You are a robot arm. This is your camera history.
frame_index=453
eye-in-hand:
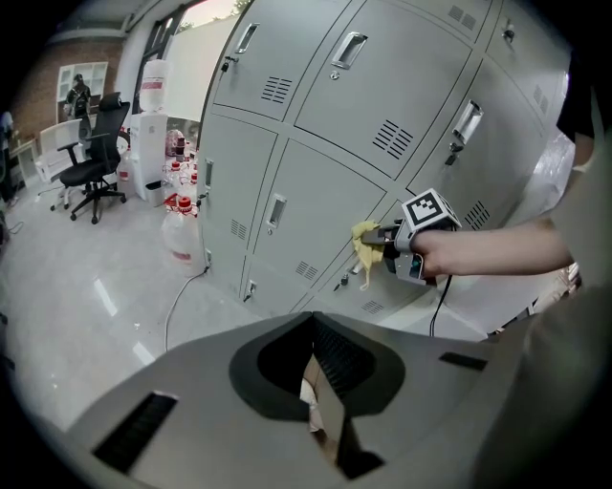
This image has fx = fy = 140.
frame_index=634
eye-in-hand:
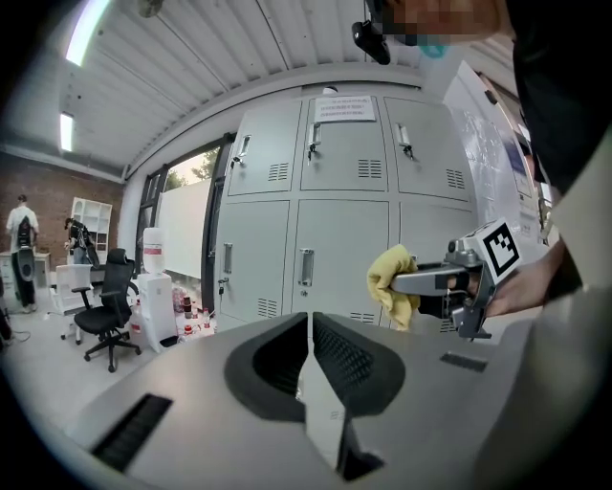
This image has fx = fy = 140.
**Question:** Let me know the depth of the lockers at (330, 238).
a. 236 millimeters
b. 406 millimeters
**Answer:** b.

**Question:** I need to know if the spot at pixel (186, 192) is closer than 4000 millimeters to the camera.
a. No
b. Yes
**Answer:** b.

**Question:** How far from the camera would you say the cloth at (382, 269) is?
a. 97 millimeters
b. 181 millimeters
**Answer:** b.

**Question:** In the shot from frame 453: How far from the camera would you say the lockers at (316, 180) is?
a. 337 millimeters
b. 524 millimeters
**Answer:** a.

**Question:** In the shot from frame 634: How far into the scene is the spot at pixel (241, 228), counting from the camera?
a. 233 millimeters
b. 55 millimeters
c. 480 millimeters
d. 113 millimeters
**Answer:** c.

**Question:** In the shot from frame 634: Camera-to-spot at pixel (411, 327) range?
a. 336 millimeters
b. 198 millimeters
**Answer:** a.

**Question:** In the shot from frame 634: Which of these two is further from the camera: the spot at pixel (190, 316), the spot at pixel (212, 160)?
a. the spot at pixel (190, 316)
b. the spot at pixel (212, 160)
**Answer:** b.

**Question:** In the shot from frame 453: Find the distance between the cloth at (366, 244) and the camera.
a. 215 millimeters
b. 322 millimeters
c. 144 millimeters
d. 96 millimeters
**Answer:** b.

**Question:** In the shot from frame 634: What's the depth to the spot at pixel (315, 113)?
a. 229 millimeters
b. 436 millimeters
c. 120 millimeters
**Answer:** b.

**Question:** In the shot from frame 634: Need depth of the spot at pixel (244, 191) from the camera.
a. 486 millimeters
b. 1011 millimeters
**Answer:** a.

